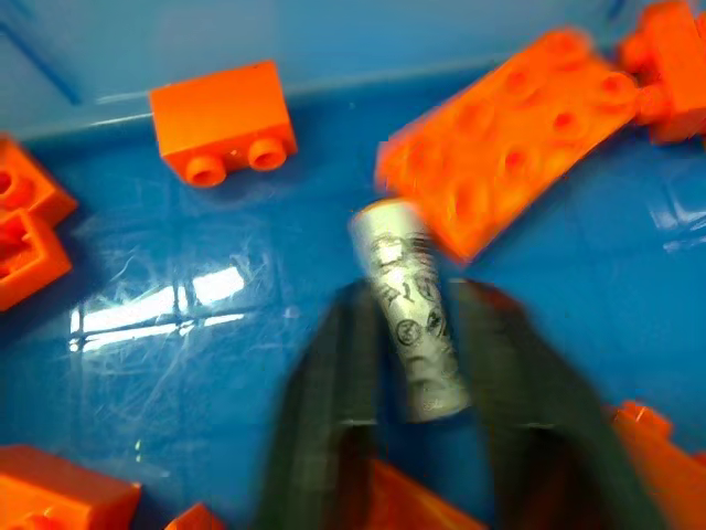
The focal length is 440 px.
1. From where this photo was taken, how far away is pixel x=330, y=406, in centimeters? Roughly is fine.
7 cm.
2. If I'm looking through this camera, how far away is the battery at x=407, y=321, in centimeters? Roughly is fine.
9 cm.
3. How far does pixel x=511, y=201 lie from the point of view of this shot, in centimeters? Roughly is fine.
10 cm.
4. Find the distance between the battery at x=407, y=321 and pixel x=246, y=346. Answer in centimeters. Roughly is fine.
4 cm.
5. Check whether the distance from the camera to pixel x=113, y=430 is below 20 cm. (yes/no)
Yes.
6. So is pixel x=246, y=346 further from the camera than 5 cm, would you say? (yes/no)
Yes.
